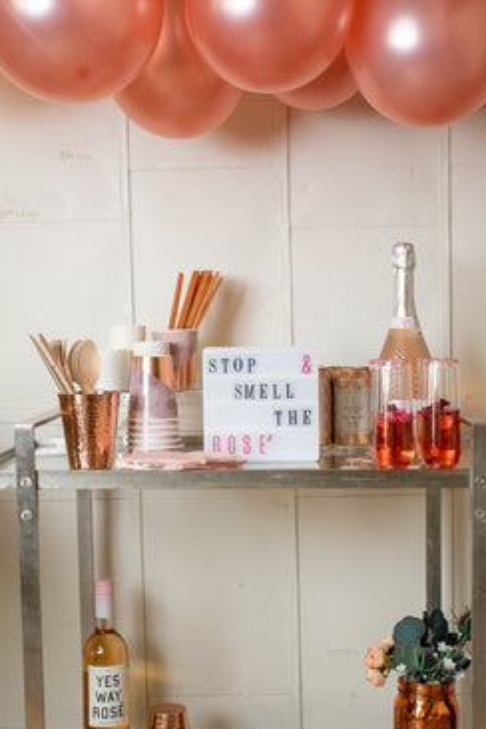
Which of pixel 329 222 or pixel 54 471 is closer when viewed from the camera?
pixel 54 471

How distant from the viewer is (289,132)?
1.90m

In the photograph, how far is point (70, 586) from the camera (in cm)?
195

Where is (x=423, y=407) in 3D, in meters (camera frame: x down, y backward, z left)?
(0.06, -1.47, -0.25)

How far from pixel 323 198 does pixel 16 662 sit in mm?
1008

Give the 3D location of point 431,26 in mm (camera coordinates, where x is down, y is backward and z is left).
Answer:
(-444, -1437, -248)

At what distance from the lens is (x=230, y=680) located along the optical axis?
1940 mm

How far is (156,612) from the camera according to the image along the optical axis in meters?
1.95

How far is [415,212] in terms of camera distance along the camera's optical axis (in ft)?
6.21

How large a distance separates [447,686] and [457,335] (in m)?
0.61

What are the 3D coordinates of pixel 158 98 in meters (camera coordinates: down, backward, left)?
(-0.40, -1.64, 0.13)

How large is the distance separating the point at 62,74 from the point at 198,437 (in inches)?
26.2

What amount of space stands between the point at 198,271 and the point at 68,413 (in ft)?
1.65

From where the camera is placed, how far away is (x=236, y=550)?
76.3 inches

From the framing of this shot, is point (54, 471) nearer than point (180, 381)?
Yes

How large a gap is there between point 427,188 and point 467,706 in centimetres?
93

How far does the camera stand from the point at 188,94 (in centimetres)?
164

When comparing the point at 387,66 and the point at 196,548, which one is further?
the point at 196,548

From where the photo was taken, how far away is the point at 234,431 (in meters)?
1.49

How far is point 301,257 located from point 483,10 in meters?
0.57

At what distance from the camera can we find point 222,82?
1659 mm
